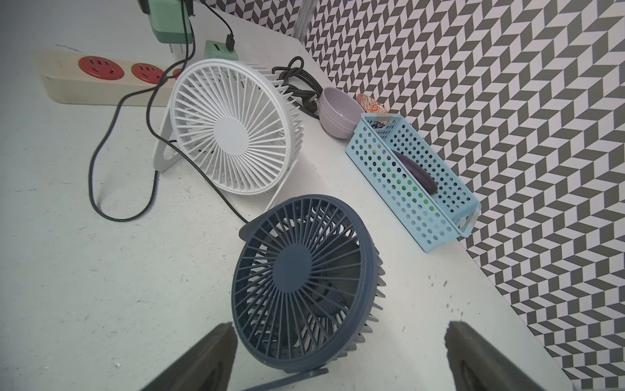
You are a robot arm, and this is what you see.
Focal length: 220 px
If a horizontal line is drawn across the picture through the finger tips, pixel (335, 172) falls above it.
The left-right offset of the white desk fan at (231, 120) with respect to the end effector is 10.1cm to the left.
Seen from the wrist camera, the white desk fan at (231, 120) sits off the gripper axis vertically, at 5.9cm up.
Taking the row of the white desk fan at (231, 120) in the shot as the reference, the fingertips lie below it.
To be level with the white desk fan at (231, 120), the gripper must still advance 17.1cm.
